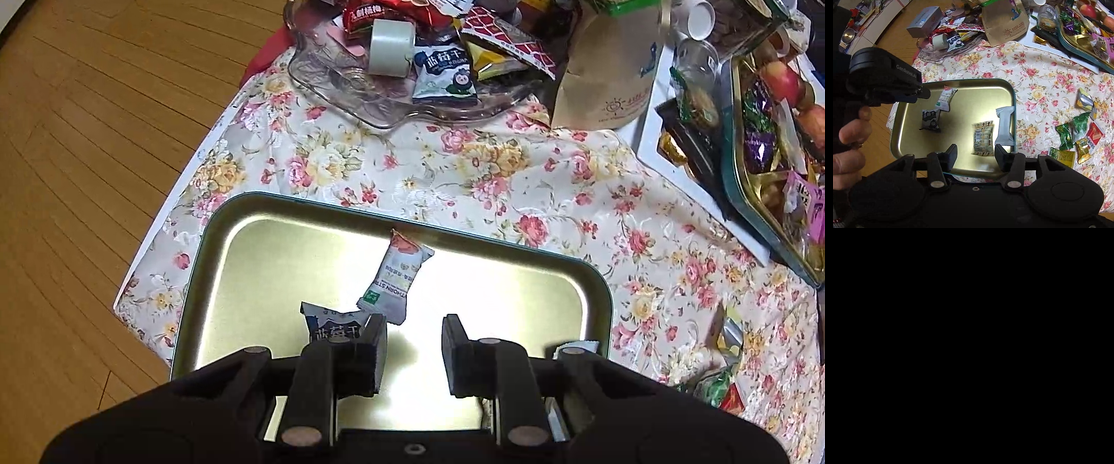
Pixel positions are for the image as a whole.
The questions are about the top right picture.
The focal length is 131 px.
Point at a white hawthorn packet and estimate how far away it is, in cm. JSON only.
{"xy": [945, 99], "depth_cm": 30.2}
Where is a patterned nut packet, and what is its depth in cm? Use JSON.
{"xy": [983, 137], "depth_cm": 26.7}
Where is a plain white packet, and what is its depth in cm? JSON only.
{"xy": [1004, 126], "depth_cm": 25.0}
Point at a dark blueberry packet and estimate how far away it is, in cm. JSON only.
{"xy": [931, 119], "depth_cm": 29.0}
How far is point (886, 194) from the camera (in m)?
0.04
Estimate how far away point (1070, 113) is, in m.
0.24
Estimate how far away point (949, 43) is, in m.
0.33
